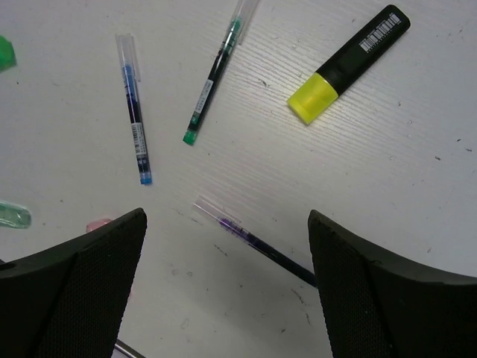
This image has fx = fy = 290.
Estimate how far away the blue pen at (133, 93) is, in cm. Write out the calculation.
Real size ≈ 14.4 cm
Edges: (124, 35), (147, 184)
Size in the image = √((147 − 124)² + (184 − 35)²) = 151 px
Depth = focal length × real size / size in the image = 290 × 14.4 / 151 = 27.7 cm
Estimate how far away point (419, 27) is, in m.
0.222
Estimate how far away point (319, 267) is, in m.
0.129
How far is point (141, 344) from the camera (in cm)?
29.8
